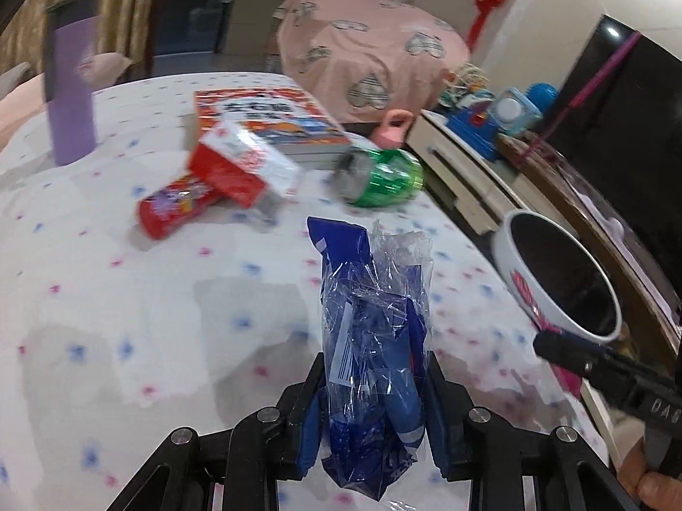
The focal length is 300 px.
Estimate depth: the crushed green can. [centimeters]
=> 26.8
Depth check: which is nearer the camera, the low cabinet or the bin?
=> bin
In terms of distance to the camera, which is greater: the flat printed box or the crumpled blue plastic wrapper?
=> flat printed box
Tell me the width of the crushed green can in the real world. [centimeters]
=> 9.5
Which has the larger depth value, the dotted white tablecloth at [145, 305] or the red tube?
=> red tube
